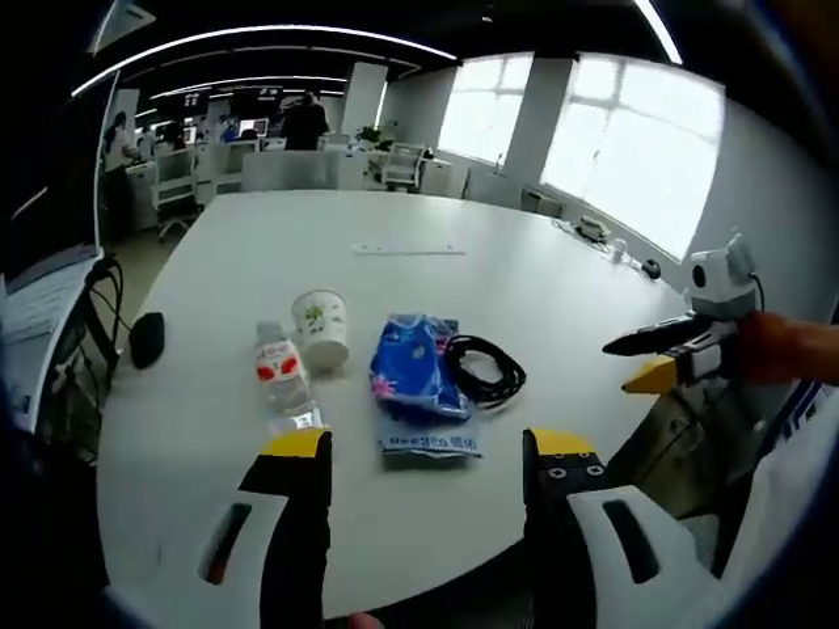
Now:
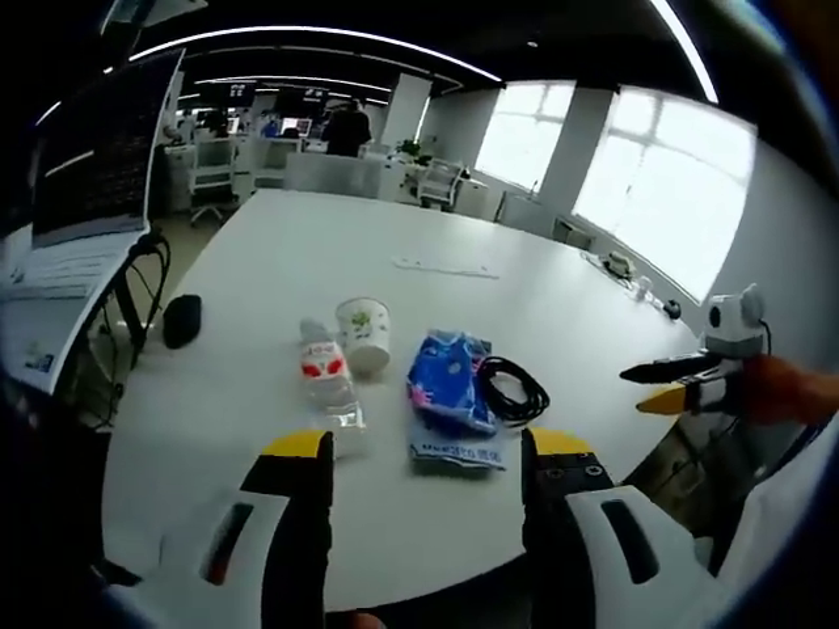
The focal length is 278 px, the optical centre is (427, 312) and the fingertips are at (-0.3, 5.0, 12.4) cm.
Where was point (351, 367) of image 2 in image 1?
[308, 365]
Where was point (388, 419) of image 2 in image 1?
[353, 415]
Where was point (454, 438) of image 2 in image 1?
[423, 427]
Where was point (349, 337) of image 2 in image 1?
[304, 333]
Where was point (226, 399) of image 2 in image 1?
[194, 413]
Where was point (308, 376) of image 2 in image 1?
[263, 379]
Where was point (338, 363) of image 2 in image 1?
[292, 362]
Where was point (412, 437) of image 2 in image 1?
[379, 431]
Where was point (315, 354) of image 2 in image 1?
[268, 356]
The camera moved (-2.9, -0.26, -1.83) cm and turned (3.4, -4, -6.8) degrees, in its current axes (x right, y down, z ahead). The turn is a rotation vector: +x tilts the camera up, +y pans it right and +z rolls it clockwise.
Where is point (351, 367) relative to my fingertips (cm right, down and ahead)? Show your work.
Match in image 1: (308, 365)
Lens distortion: too large to triangulate
Depth ~ 32.0 cm
Right of the camera ~ -9.0 cm
Down from the camera ~ 6.6 cm
Offset = (right, down, depth) - fingertips = (-9.0, 6.6, 32.0) - (-0.3, 5.0, 12.4) = (-8.7, 1.6, 19.6) cm
Between the fingers? no
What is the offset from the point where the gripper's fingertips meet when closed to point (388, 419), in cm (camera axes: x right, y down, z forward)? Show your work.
Match in image 1: (353, 415)
Lens distortion: too large to triangulate
Depth ~ 28.8 cm
Right of the camera ~ -4.3 cm
Down from the camera ~ 11.8 cm
Offset = (right, down, depth) - fingertips = (-4.3, 11.8, 28.8) - (-0.3, 5.0, 12.4) = (-4.0, 6.8, 16.4) cm
Between the fingers? no
